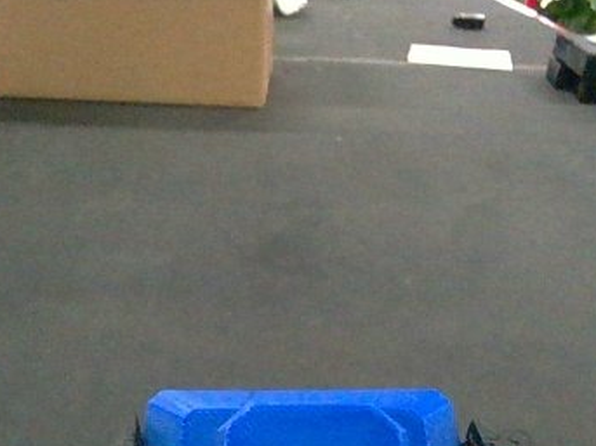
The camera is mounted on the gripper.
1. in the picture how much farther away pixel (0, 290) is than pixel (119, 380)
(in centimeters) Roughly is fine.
Approximately 11 centimetres.
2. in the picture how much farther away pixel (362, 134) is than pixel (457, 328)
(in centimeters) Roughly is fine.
Approximately 47 centimetres.
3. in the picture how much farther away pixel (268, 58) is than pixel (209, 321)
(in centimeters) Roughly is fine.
Approximately 63 centimetres.
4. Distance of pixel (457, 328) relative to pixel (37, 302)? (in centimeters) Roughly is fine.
The distance is about 37 centimetres.
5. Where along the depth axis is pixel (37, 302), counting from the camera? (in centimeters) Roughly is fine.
Depth: 62 centimetres.
